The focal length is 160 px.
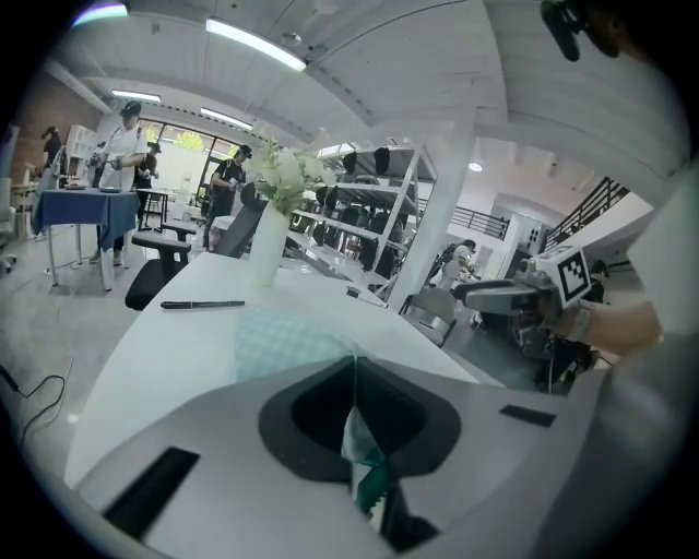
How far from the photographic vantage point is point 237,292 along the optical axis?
30.4 centimetres

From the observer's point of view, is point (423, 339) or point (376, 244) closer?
point (423, 339)

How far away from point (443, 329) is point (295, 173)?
1609 mm

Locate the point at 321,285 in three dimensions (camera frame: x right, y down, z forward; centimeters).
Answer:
(-10.2, 2.4, 53.2)

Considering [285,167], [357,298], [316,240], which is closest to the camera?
[285,167]

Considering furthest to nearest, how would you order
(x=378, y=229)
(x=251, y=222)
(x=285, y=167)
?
(x=378, y=229) > (x=251, y=222) > (x=285, y=167)

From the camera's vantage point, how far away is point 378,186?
134.9cm

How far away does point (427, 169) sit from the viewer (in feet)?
4.537

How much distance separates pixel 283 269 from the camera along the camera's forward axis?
54.1 centimetres

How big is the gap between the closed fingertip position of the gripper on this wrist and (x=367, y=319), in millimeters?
317

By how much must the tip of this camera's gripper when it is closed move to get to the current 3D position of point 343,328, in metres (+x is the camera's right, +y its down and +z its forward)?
(-0.028, 0.053, 0.232)

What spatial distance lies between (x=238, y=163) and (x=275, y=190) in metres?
2.472

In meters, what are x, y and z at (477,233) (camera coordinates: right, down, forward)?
(5.231, -1.898, 5.821)

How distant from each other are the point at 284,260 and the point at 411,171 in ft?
7.559

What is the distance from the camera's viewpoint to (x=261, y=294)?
13.30 inches

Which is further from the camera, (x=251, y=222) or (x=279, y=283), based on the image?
(x=251, y=222)

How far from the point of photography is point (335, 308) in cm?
41.5

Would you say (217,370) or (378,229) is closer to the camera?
(217,370)

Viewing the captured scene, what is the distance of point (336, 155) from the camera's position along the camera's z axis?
173.8 centimetres

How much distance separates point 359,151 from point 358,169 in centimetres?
50.9

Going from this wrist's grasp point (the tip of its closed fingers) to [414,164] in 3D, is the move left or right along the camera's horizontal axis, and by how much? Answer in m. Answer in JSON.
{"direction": "right", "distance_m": 0.495}

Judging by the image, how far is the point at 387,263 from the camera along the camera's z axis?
2.019m

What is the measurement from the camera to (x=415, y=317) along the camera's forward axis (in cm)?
156.5

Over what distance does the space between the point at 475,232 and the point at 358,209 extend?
6733 millimetres

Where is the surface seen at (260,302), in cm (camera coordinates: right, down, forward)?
(-18.6, 5.0, 30.6)

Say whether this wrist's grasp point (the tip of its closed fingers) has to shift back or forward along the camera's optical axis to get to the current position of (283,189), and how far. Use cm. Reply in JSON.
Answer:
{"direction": "forward", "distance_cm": 16.1}

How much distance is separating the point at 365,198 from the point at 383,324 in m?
1.788
